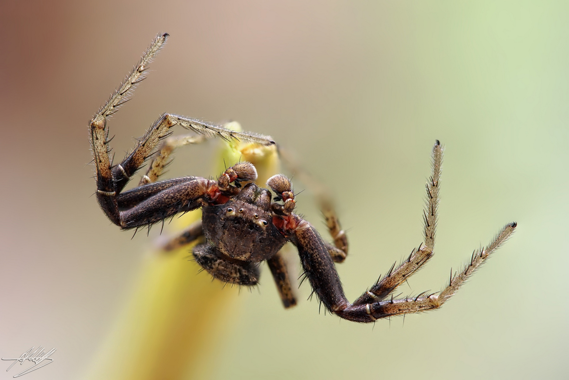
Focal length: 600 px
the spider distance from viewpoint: 0.015 m.
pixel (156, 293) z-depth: 0.018 m.
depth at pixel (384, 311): 0.016 m.
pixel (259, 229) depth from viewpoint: 0.015 m.
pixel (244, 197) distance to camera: 0.015 m.
